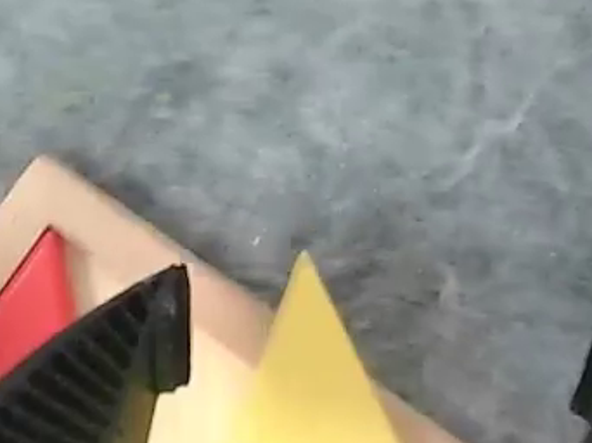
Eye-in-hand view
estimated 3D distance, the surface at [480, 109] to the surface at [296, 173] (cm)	4.0
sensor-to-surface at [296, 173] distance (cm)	16.1
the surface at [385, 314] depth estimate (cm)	16.8
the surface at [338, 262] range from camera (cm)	16.5
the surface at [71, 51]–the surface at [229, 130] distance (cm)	3.5
